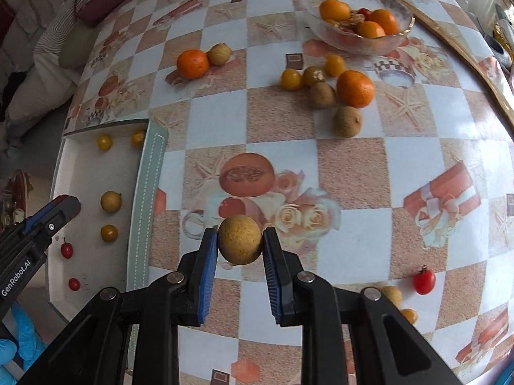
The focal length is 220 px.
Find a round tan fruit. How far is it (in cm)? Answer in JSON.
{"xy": [240, 239], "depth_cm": 10.4}
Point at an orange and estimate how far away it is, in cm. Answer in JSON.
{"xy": [192, 64], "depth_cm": 22.4}
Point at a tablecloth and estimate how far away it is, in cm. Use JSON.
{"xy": [354, 167], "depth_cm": 17.6}
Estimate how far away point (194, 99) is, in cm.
24.5
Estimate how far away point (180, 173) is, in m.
0.229
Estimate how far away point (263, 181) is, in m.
0.200
